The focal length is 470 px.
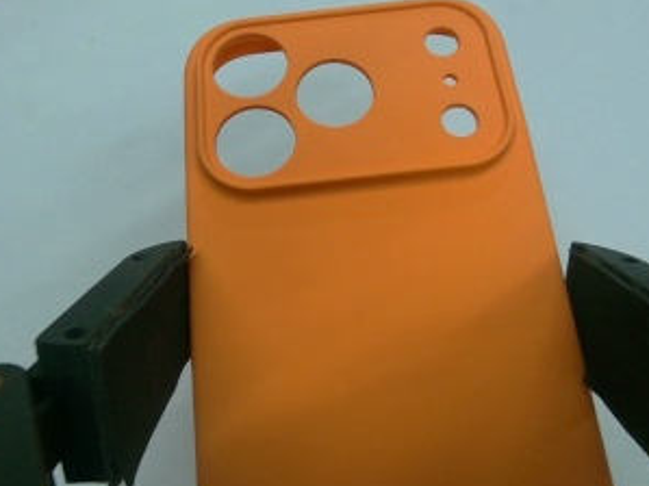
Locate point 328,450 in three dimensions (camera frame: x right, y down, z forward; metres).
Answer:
(0.001, 0.035, 0.079)

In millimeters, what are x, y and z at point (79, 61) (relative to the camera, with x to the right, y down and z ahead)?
(-110, -81, 210)

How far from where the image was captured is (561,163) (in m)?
0.18

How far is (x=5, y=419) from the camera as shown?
0.06 meters

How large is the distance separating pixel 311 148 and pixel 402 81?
0.02 metres

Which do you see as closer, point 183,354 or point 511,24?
point 183,354

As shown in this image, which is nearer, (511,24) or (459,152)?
(459,152)

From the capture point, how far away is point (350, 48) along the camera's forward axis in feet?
0.31

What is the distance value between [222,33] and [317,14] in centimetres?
2.0

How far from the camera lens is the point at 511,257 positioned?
85 millimetres

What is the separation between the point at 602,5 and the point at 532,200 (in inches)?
7.49

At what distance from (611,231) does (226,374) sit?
150 mm

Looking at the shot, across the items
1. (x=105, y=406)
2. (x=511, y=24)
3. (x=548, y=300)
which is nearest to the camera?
(x=105, y=406)

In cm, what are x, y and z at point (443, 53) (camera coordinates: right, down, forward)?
(5.3, -8.4, 20.7)

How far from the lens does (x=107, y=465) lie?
0.06 meters

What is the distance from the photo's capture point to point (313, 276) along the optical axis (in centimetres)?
8.5

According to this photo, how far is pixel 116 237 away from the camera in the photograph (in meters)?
0.17

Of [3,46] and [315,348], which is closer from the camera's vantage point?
[315,348]

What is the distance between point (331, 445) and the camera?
79mm

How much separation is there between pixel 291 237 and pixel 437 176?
0.096 feet

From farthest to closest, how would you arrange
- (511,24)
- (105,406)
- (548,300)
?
1. (511,24)
2. (548,300)
3. (105,406)

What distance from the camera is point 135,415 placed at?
69 mm

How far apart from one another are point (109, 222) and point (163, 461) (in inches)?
3.41
